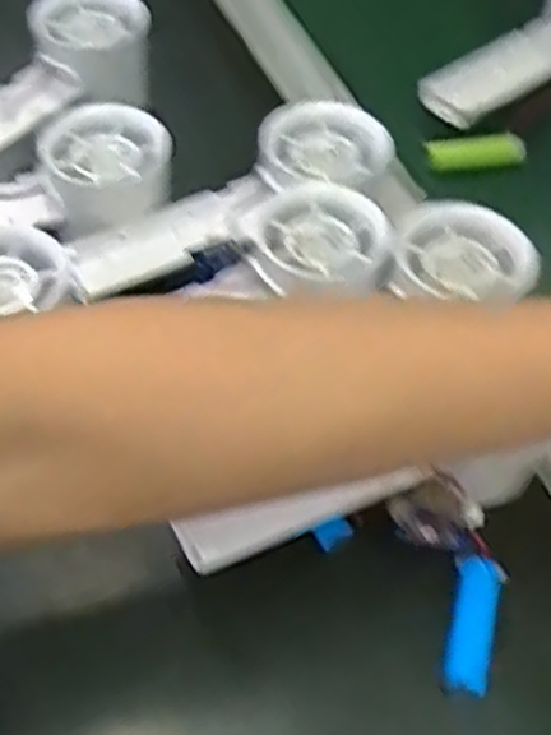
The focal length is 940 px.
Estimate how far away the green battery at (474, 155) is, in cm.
51.4
